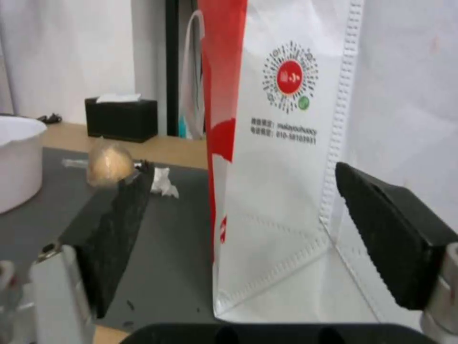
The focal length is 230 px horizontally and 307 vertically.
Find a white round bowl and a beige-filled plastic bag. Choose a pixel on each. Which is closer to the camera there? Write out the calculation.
White round bowl: at (17, 160), depth ≈ 38.5 cm
Beige-filled plastic bag: at (109, 163), depth ≈ 48.6 cm
Comparison: 38.5 < 48.6
Closer: white round bowl
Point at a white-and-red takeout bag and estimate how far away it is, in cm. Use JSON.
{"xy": [286, 157], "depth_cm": 20.5}
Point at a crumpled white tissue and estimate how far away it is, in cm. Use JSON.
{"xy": [162, 181], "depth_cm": 47.4}
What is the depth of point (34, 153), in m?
0.417
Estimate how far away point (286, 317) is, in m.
0.220
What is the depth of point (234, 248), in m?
0.233
